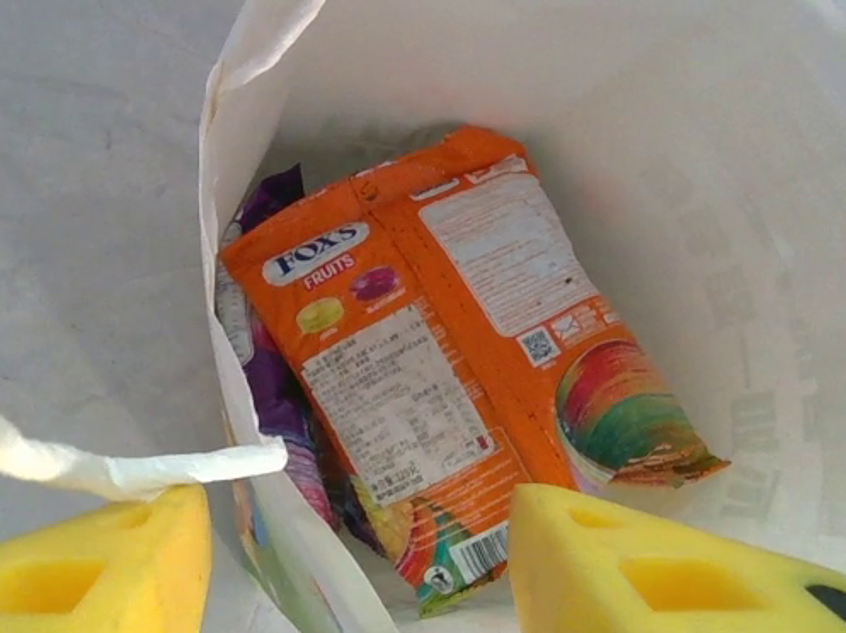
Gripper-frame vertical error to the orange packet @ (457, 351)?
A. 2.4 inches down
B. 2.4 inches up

A

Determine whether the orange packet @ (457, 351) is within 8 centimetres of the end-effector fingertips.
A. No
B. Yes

A

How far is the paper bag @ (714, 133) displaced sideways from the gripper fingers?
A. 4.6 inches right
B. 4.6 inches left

A

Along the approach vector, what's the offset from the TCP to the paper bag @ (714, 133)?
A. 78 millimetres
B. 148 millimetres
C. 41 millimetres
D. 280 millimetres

B

